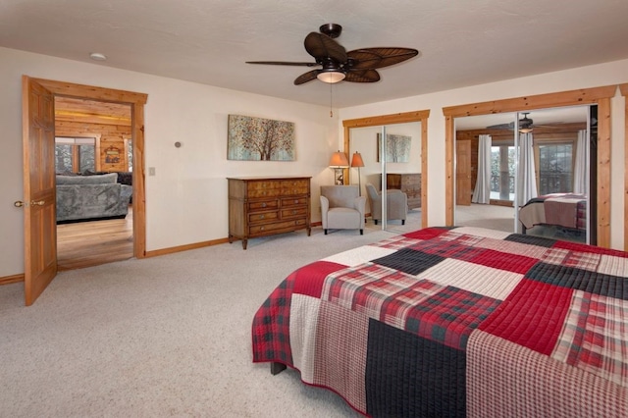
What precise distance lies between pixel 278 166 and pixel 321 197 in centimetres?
95

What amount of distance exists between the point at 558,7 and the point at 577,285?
2.33m

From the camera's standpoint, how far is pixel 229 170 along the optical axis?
17.9 feet

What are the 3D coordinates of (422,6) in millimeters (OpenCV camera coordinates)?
(829, -1549, 2643)

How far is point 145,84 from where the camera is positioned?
448 centimetres

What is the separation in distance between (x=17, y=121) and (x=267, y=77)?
2798 millimetres

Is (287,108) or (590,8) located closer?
(590,8)

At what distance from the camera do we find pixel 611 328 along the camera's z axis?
1149 mm

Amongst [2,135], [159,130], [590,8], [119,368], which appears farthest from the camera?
[159,130]

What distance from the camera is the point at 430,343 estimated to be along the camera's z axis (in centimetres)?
125

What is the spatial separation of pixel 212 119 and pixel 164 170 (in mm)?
1073

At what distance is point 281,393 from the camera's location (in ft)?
6.06

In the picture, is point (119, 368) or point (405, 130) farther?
point (405, 130)

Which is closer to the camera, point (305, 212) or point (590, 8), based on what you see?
point (590, 8)

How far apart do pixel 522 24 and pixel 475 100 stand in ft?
7.42

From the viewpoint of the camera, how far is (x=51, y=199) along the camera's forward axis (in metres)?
3.77

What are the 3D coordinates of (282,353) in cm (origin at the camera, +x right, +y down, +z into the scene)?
(-17, 79, 188)

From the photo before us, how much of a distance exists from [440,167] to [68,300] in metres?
5.20

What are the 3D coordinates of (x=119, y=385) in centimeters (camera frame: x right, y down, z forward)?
(-109, 99, 193)

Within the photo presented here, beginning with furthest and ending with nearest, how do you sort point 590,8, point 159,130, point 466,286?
point 159,130, point 590,8, point 466,286

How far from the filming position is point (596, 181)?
425 cm

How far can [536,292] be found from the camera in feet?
4.81

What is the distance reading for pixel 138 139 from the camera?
175 inches
